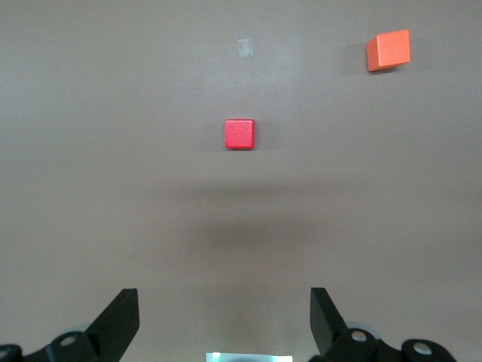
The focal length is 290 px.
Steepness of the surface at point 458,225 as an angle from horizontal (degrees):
0
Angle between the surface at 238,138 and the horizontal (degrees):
1
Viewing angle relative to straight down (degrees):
13
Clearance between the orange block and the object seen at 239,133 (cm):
21.2
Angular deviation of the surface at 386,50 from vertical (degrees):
82
